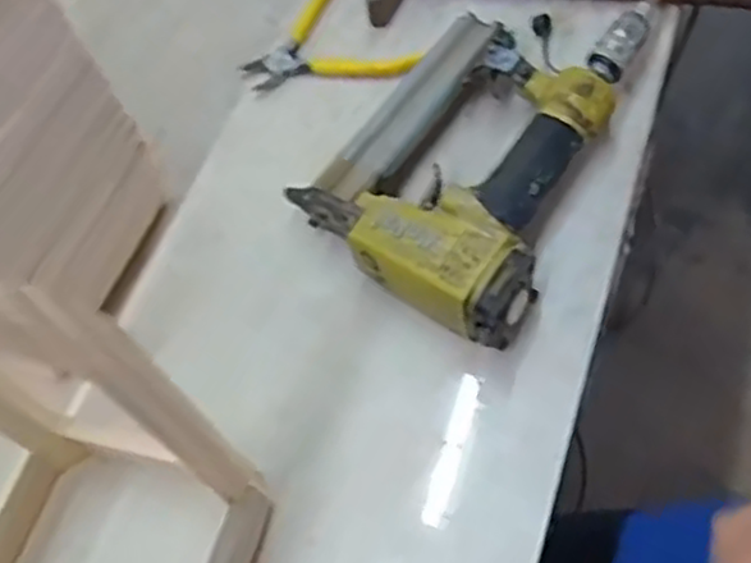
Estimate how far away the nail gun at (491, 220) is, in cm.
52.4
